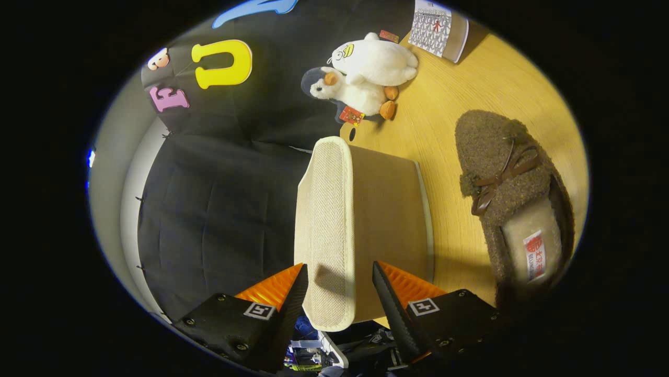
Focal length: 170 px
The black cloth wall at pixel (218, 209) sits 78.0 centimeters from the camera.
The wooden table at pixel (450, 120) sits 19.6 centimeters from the camera.
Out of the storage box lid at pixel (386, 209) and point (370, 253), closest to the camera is point (370, 253).
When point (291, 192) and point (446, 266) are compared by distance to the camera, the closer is point (446, 266).
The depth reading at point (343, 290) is 13.1 centimeters.
